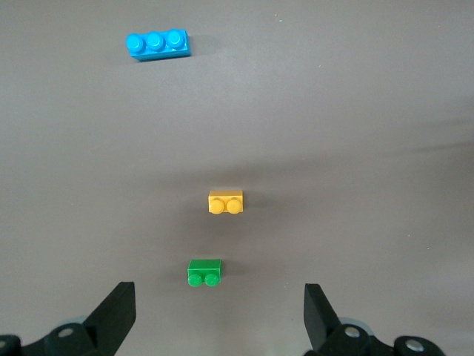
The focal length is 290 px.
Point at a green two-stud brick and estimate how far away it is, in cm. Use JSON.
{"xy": [205, 272], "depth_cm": 55.0}
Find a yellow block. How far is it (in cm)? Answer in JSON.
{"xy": [226, 202], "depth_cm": 51.7}
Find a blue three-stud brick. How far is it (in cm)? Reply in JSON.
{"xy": [157, 43], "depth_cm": 44.3}
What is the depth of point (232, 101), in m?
0.513
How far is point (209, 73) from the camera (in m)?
0.501
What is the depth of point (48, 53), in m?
0.487
